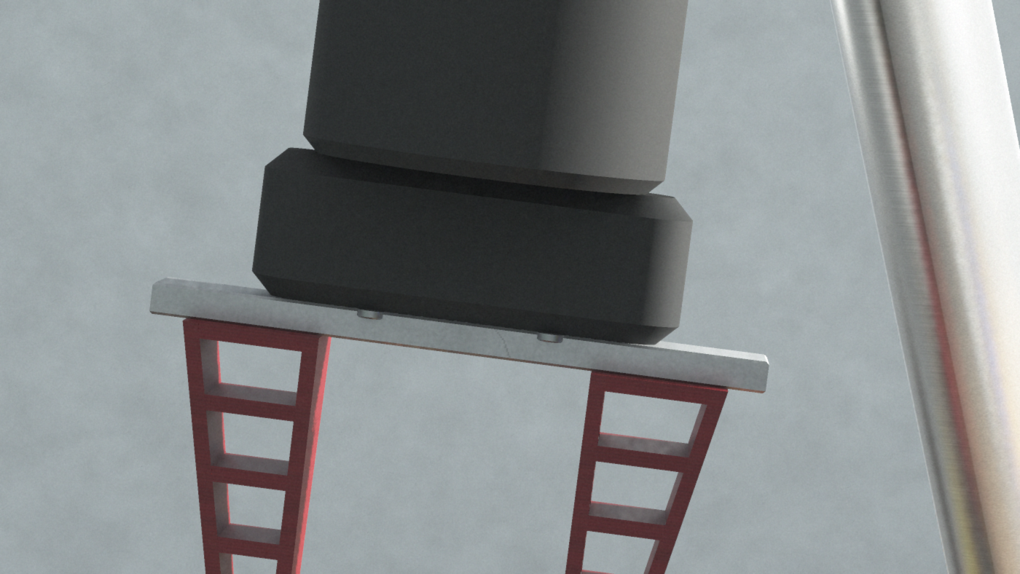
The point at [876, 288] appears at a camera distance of 12 feet.
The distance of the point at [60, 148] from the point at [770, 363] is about 2 feet.
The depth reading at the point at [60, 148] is 12 feet.
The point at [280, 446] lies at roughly 12 feet from the camera.
